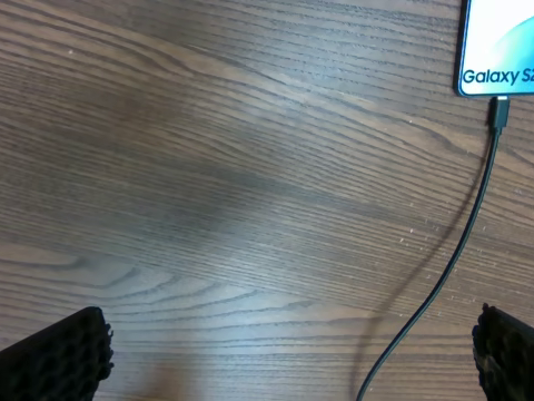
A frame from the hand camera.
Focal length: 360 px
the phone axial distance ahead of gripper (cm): 20.0
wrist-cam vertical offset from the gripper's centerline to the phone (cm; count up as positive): +6.7
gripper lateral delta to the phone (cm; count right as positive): +15.8
